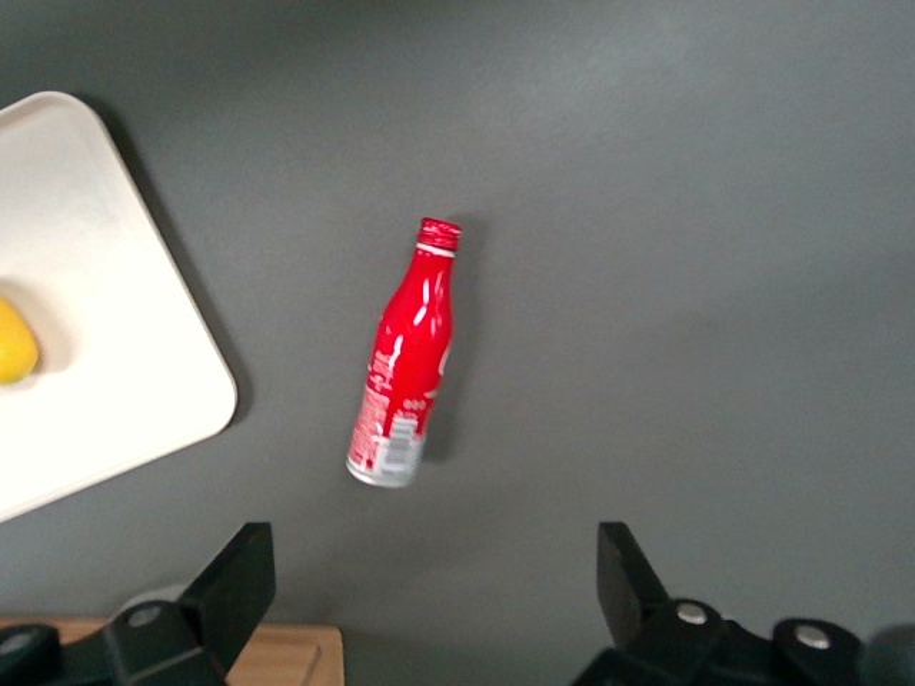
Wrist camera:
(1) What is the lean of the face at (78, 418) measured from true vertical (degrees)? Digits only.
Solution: 90
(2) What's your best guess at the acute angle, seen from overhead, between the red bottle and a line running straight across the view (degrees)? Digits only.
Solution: 75
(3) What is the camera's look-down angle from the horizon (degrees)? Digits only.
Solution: 79
